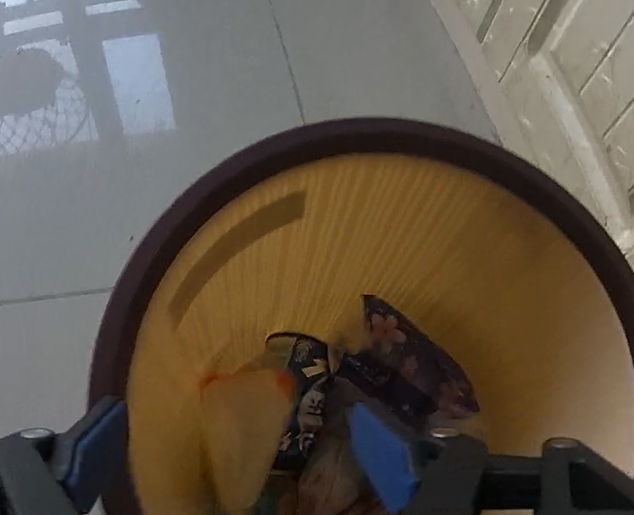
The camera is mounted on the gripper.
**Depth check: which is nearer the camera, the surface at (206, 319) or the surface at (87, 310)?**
the surface at (206, 319)

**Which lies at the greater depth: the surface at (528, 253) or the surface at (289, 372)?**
the surface at (289, 372)

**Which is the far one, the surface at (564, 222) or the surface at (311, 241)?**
the surface at (311, 241)

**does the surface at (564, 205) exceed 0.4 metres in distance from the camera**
no

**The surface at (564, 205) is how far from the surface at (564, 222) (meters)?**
roughly 0.009 metres

